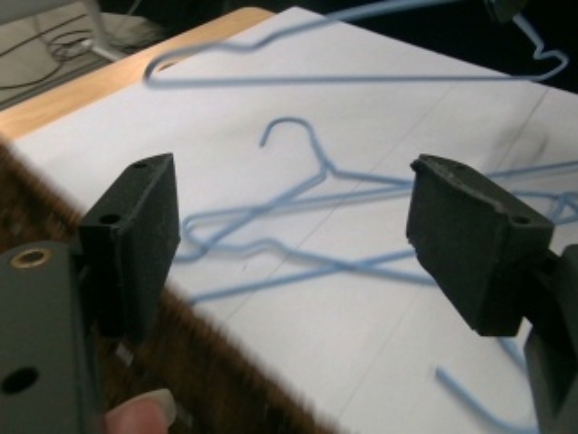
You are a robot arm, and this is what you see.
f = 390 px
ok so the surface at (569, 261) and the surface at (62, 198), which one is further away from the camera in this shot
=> surface at (62, 198)
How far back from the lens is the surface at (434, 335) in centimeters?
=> 26.6
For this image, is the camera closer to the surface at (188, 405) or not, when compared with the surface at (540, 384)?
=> No.
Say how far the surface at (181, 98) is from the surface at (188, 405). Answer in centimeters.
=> 34.3
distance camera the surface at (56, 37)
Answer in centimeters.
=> 193.3
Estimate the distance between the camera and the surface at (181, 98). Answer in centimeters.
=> 44.2
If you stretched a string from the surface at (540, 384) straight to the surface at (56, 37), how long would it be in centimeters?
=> 242.6
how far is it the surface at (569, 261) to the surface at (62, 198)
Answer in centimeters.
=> 19.3
